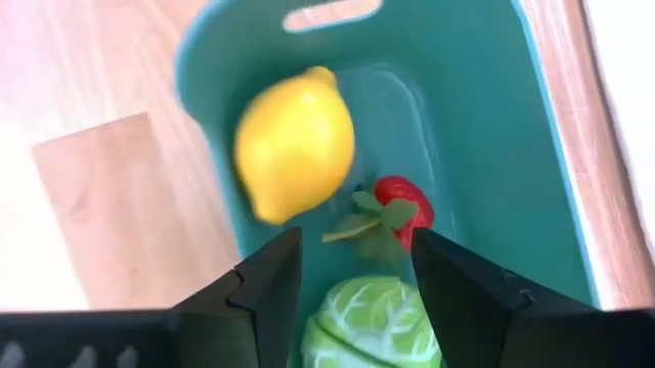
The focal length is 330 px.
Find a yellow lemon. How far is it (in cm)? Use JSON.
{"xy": [294, 147], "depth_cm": 10.9}
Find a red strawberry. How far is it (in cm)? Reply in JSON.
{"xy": [394, 187], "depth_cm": 13.7}
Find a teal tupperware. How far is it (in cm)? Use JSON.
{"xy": [433, 61], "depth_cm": 13.4}
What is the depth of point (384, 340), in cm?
11.4
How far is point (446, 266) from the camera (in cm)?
8.1
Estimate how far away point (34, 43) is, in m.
0.134
